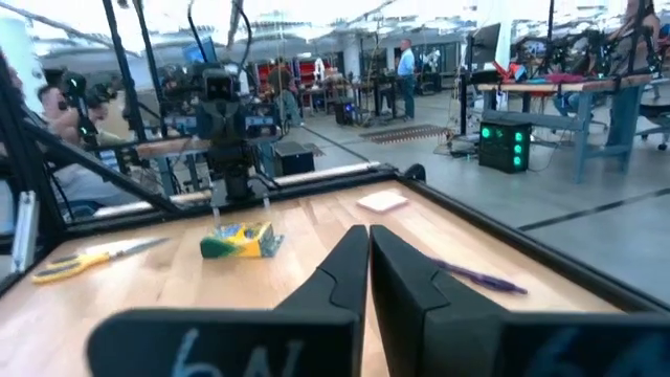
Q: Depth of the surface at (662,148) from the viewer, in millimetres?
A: Looks like 3251mm.
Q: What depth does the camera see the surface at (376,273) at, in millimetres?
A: About 93mm.
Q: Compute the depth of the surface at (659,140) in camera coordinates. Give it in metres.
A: 3.484m, roughly.
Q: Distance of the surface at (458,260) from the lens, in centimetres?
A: It's 45.7cm away.
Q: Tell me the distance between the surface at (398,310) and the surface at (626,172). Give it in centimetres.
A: That's roughly 371.7cm.
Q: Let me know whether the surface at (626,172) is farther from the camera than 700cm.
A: no
